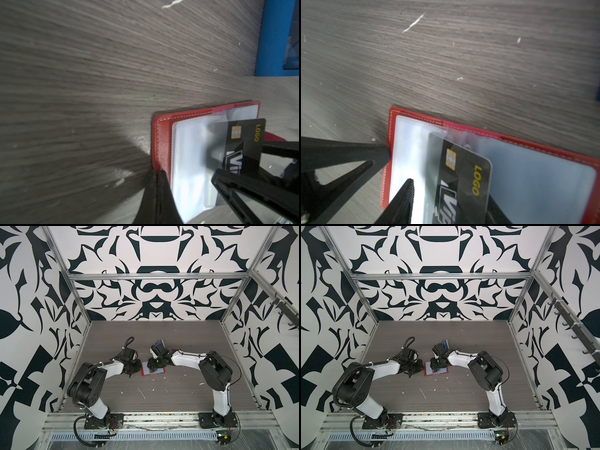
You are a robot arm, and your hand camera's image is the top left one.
**Question:** Work out how far the black credit card near (244,139) is from the camera's viewpoint. Reply in plain English.
**Answer:** Somewhere near 0.110 m.

**Question:** Would the spot at (84,194) be farther from the viewpoint than the blue rack near (271,38)? (yes/no)
**Answer:** No

**Question:** what depth is the spot at (73,192) at
Reply in plain English.
**Answer:** 0.071 m or so.

